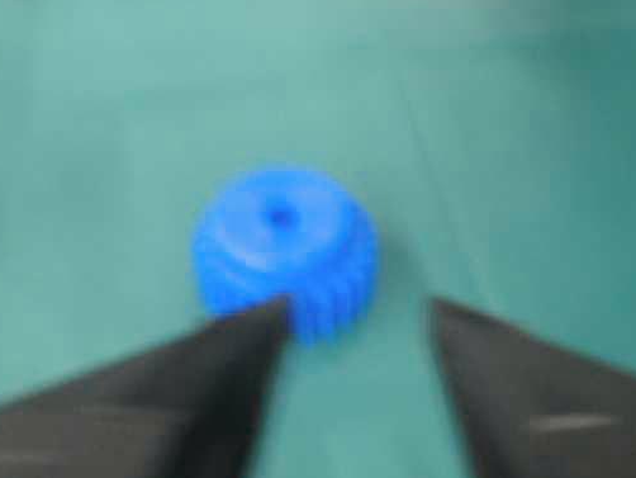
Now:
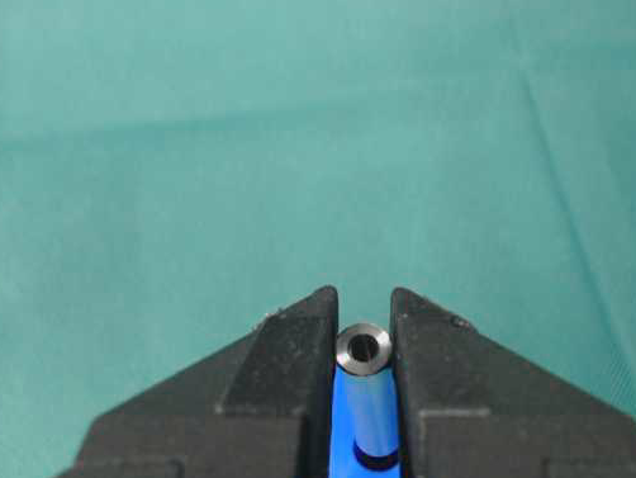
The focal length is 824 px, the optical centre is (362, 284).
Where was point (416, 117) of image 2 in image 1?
[320, 83]
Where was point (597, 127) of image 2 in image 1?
[441, 87]
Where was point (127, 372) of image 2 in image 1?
[118, 219]
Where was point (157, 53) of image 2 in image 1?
[142, 48]
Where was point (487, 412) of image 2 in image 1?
on the gripper
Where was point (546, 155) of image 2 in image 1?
[406, 102]
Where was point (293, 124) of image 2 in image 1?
[235, 87]
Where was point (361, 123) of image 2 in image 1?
[282, 86]
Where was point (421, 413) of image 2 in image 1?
on the gripper
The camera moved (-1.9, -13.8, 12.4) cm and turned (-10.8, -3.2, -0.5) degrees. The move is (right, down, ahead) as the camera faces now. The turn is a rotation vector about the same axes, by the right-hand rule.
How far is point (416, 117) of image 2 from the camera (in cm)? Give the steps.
Same point in image 1: (320, 83)
Lens distortion: small
With the camera's turn undone = (320, 83) rotated by (10.8, 3.2, 0.5) degrees = (367, -92)
Disparity in y = -92 - 117 = -209 px
Pixels from centre = -92 - 284 = -376 px
Depth = (focal length × move down - pixels from centre × move ahead) / disparity = (824 × (-13.8) - (-376) × 12.4) / (-209) = (-11371.2 - (-4662.4)) / (-209) = -6708.8 / (-209) = 32.1 cm
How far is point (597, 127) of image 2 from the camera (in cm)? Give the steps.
Same point in image 1: (441, 87)
Lens distortion: small
With the camera's turn undone = (441, 87) rotated by (10.8, 3.2, 0.5) degrees = (497, -88)
Disparity in y = -88 - 127 = -215 px
Pixels from centre = -88 - 284 = -372 px
Depth = (focal length × move down - pixels from centre × move ahead) / disparity = (824 × (-13.8) - (-372) × 12.4) / (-215) = (-11371.2 - (-4612.8)) / (-215) = -6758.4 / (-215) = 31.4 cm
